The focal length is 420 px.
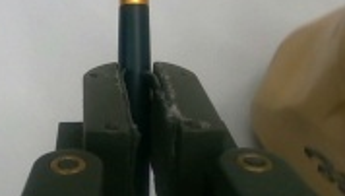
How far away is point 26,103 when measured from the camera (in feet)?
0.530

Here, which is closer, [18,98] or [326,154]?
[326,154]

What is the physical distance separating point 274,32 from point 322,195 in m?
0.070

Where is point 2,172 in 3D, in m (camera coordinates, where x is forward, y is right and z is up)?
(0.152, -0.065, -0.028)

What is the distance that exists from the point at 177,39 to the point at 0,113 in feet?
0.253

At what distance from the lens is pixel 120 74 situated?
0.305ft

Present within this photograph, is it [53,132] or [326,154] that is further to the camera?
[53,132]

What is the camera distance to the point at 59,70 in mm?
167

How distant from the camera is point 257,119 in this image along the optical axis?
152 millimetres

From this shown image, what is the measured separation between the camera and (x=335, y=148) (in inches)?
4.75

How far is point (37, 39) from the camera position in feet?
0.560

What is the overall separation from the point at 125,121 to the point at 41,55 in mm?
104

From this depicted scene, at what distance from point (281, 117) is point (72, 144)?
0.245 feet

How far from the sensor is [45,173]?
0.222 ft

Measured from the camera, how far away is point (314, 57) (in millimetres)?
126

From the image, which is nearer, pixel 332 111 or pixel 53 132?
pixel 332 111

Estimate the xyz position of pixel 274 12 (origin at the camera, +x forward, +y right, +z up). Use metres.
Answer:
(0.182, 0.040, 0.035)
